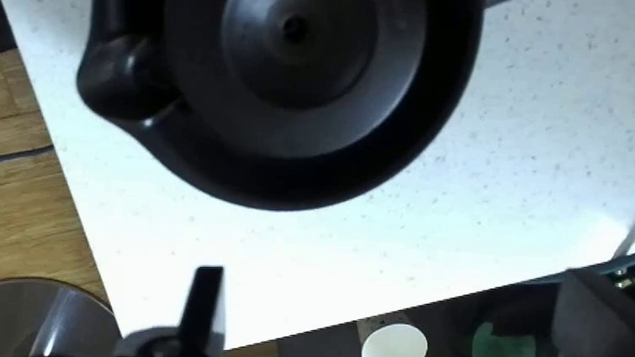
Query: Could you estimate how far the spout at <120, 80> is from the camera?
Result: 0.209 metres
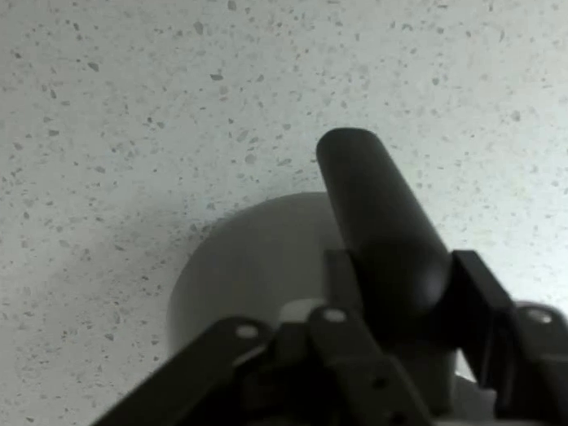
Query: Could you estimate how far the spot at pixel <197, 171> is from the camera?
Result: 0.301 metres
